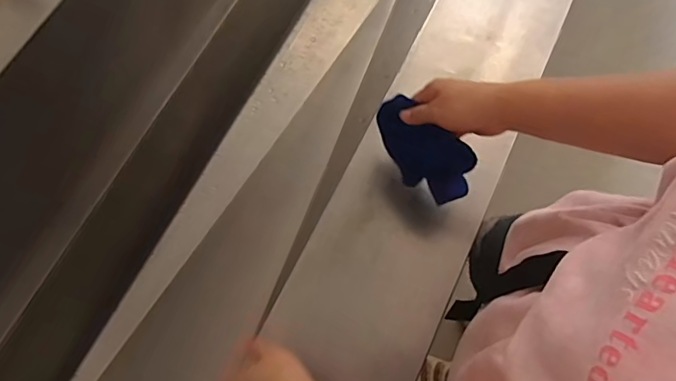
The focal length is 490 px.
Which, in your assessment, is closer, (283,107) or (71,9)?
(71,9)

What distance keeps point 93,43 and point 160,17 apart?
0.099 metres

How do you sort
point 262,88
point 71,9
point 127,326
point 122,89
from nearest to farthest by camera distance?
point 71,9 < point 122,89 < point 127,326 < point 262,88

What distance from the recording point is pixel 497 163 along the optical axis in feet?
2.210

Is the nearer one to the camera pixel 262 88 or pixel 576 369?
pixel 576 369

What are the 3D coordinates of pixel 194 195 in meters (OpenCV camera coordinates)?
(-0.267, 0.009, 0.908)

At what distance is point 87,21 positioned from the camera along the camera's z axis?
26.16 inches

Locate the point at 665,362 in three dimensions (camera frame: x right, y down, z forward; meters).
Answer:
(0.149, 0.078, 0.222)

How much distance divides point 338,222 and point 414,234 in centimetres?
11.6

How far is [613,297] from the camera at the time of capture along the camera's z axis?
26.0 centimetres

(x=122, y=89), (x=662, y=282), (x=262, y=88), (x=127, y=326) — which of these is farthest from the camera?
(x=262, y=88)

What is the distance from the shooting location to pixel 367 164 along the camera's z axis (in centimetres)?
70.7

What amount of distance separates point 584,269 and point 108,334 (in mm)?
800

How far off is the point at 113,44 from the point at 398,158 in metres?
0.437

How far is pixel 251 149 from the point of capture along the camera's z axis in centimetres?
95.5

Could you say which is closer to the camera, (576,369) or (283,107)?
(576,369)

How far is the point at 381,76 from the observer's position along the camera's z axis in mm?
998

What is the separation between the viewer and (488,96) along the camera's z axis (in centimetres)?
48.4

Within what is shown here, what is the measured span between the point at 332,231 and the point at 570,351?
40.2 centimetres

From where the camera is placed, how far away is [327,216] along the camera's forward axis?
64.5cm

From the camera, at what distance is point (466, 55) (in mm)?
755

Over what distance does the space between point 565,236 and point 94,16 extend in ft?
2.121

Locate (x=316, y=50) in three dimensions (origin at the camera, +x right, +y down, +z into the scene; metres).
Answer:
(-0.046, -0.294, 1.028)
